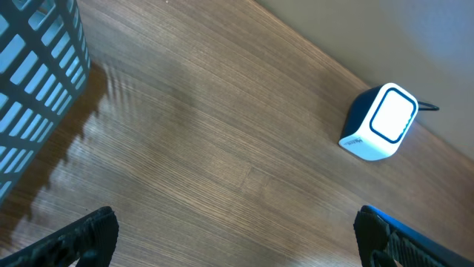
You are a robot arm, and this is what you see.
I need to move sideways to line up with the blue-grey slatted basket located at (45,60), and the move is 163 millimeters left.
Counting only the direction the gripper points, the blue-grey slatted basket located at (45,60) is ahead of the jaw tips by 137 millimeters.
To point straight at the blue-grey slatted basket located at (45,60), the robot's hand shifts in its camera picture up.
